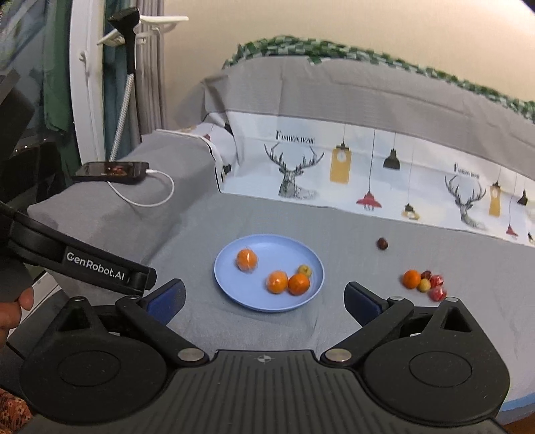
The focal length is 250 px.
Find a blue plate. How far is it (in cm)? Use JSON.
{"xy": [231, 286], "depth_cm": 42.1}
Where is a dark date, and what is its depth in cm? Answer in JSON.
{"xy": [382, 243], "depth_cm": 53.0}
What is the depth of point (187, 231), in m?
0.56
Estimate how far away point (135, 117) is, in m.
0.87
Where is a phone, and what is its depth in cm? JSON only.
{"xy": [111, 171], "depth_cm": 41.8}
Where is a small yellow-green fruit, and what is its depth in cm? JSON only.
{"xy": [304, 269], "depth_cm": 44.3}
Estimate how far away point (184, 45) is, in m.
0.88
